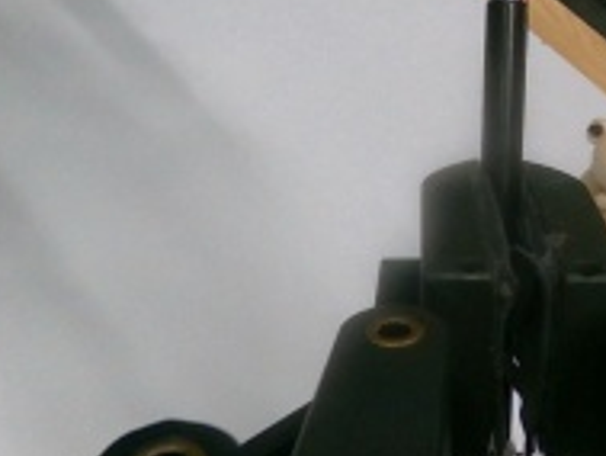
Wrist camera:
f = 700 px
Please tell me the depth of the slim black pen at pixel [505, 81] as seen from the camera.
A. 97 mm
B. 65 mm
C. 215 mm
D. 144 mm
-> A
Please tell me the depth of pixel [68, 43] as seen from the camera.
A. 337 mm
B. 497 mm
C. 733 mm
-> A
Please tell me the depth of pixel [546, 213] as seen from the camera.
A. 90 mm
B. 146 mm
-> A
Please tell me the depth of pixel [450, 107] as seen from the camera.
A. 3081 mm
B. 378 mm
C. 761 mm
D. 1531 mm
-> B
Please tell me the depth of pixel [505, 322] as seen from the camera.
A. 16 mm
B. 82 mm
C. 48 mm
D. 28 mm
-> B
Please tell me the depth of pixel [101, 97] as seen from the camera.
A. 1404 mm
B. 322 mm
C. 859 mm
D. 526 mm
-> B
